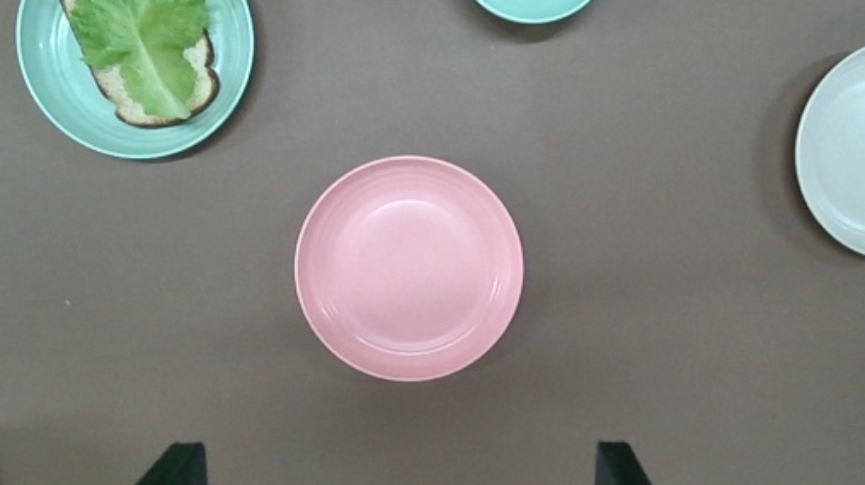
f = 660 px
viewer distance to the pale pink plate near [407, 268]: 0.584 m
